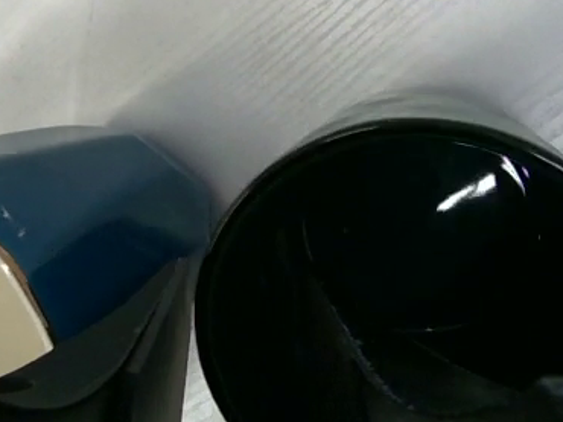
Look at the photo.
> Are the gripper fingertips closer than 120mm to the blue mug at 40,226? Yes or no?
yes
